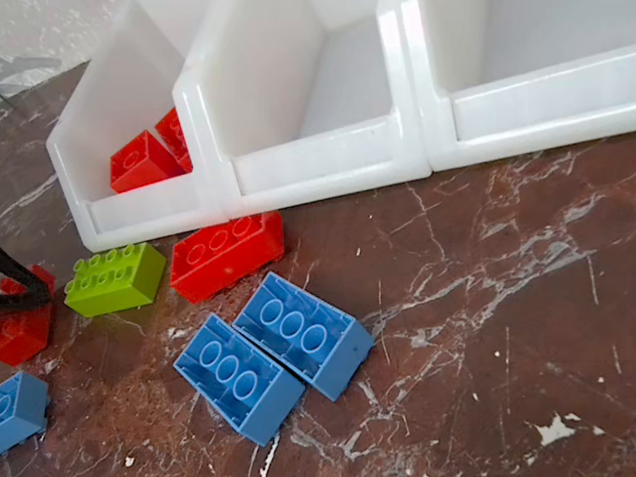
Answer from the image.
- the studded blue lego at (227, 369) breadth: 3 centimeters
